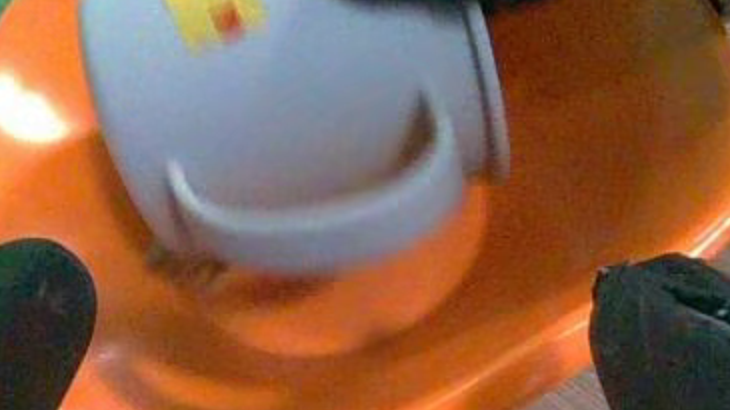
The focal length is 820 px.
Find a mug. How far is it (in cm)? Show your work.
Pixel: (299, 129)
Edge pixels: (110, 149), (483, 20)
Apparent span = √((483 − 110)² + (149 − 20)²) = 395 px
True span ≈ 7.8 cm
Depth = focal length × true span / apparent span = 820 × 7.8 / 395 = 16.2 cm
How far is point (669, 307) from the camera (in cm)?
8.2
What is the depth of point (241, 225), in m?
0.16
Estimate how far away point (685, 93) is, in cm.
16.2
